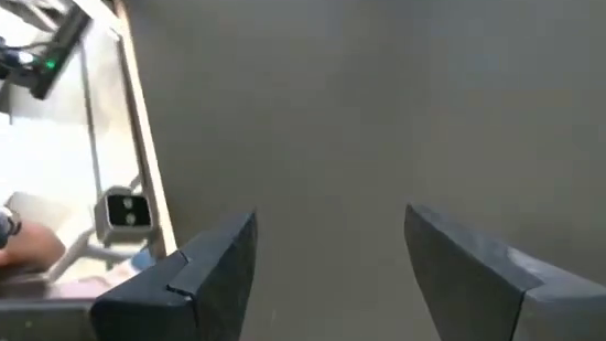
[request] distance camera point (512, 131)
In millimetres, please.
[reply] I'd estimate 180 millimetres.
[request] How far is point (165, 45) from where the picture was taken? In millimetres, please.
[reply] Close to 424 millimetres.
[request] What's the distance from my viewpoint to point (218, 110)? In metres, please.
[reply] Its depth is about 0.338 metres.
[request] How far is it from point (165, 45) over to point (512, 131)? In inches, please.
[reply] The distance is about 15.3 inches.
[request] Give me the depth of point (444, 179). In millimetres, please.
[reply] About 197 millimetres.
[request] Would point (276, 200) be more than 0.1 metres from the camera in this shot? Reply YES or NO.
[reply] YES
